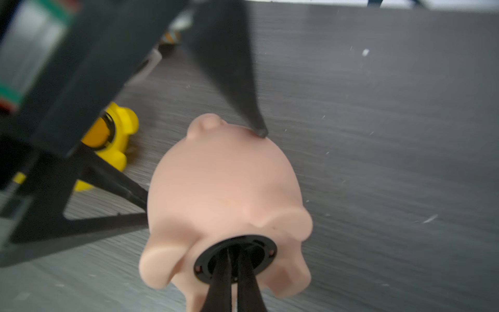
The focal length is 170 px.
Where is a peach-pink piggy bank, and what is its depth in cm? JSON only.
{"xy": [224, 190], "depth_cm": 8.0}
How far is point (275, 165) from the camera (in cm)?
9.3
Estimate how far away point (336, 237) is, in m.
0.17
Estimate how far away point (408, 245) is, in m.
0.15
